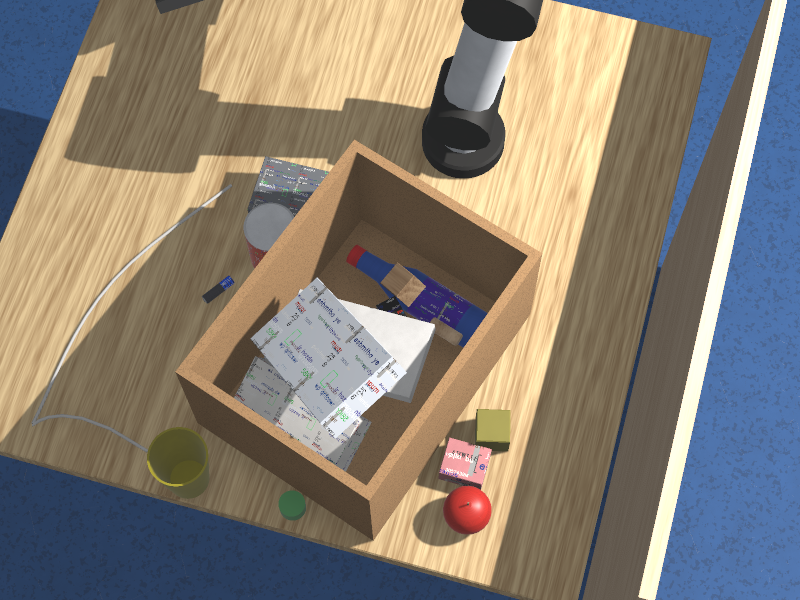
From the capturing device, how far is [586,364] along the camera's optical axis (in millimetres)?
2190

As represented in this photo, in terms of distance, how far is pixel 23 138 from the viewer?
10.972 ft

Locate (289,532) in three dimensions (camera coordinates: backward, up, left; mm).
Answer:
(-2110, -319, 152)

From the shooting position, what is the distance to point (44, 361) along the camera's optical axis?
86.48 inches

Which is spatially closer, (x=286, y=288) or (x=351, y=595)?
(x=286, y=288)

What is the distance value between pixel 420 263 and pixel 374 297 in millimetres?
86

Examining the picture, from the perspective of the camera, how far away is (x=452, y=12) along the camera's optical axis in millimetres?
2407

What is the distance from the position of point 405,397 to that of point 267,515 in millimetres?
268

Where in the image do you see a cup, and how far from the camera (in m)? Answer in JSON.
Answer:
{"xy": [180, 461], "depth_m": 2.133}

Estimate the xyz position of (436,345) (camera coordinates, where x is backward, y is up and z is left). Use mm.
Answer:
(-2198, -65, -52)

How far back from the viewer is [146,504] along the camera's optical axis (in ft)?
9.975

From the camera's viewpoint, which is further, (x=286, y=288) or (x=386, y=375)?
(x=286, y=288)

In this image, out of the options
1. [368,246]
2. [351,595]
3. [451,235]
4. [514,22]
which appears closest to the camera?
[514,22]

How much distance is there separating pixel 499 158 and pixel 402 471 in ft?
1.817

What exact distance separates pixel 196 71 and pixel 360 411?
2.358 ft

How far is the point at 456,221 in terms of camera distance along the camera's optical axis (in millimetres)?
2062

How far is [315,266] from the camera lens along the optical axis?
219.7cm

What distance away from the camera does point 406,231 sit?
86.75 inches
